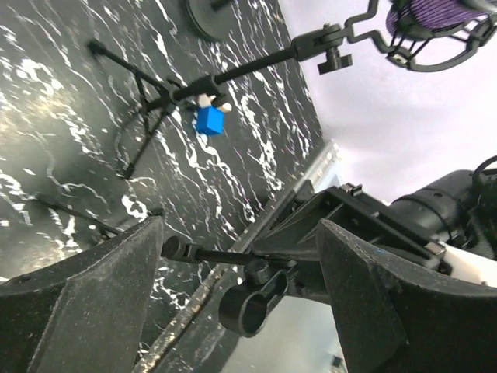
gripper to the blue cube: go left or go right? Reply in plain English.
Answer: The answer is left.
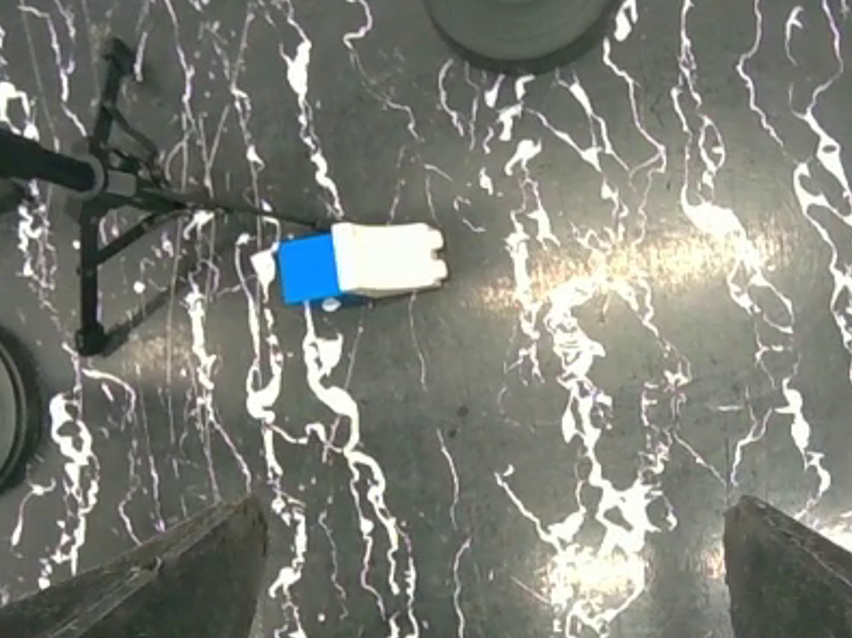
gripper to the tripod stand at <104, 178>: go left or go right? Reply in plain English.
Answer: The answer is left.
